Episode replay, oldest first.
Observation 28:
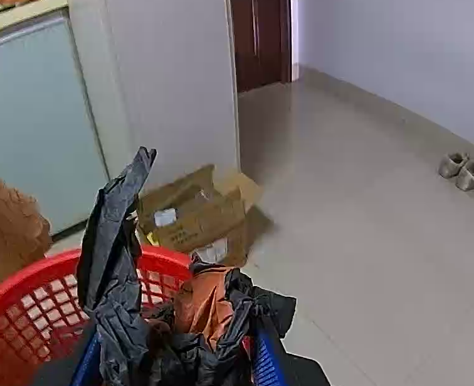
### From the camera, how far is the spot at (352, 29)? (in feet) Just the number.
6.1

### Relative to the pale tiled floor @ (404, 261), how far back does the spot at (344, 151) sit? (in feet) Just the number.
1.7

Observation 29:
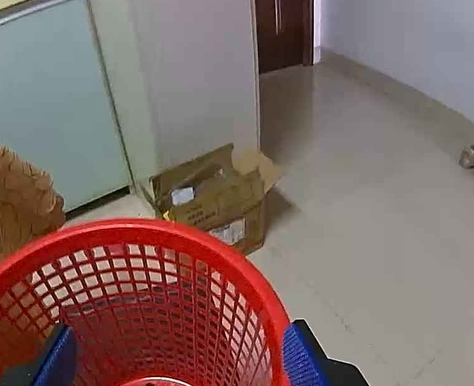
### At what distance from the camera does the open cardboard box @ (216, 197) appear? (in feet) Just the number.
3.1

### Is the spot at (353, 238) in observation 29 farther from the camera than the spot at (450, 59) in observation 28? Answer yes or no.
No

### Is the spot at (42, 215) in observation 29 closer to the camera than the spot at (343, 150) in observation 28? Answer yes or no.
Yes

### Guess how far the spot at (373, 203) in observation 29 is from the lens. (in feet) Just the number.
4.2

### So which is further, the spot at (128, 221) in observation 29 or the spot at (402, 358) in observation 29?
spot at (402, 358) in observation 29

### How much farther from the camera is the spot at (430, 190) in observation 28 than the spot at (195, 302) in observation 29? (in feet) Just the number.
3.8

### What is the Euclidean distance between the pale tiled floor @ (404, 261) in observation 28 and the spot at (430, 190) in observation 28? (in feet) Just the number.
1.5

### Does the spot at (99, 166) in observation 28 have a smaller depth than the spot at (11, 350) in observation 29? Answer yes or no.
No

